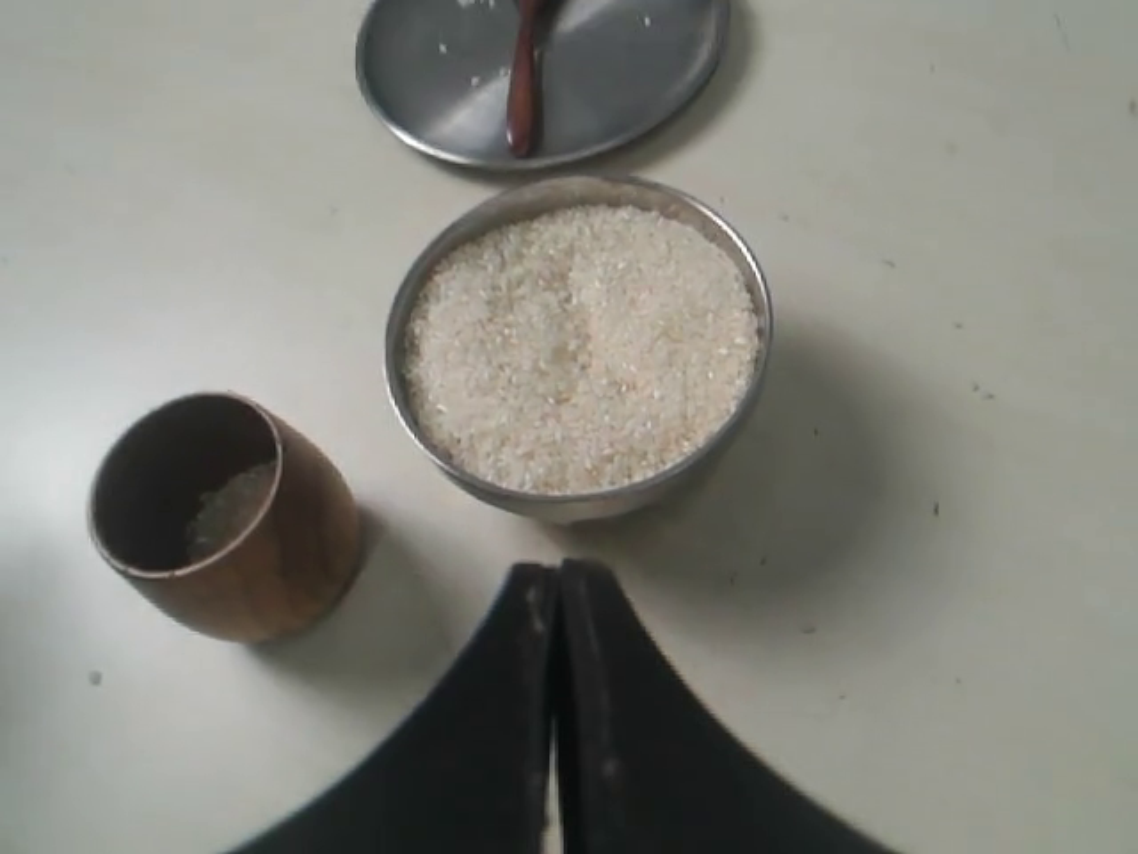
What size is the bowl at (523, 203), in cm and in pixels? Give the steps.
Real size ≈ 13.4 cm
Opposite edges: (386, 350), (769, 350)
Size in the image = 769 - 386 = 383 px
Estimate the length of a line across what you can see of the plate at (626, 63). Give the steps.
Real size ≈ 18.1 cm
Opposite edges: (361, 85), (703, 85)
Size in the image = 703 - 361 = 342 px
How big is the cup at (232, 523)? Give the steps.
Real size ≈ 9.3 cm
Opposite edges: (124, 434), (333, 606)
Size in the image = √((333 - 124)² + (606 - 434)²) = 271 px
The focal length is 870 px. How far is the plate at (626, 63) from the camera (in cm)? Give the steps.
Distance = focal length · real size / size in the image = 870 · 18.1 / 342 = 46.0 cm
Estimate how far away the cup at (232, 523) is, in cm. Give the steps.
Distance = focal length · real size / size in the image = 870 · 9.3 / 271 = 29.9 cm
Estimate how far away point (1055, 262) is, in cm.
36.6
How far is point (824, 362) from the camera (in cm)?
36.0
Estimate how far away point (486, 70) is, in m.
0.47
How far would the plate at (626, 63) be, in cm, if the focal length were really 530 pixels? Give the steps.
Distance = focal length · real size / size in the image = 530 · 18.1 / 342 = 28.0 cm
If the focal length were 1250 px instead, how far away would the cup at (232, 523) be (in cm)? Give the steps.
Distance = focal length · real size / size in the image = 1250 · 9.3 / 271 = 42.9 cm
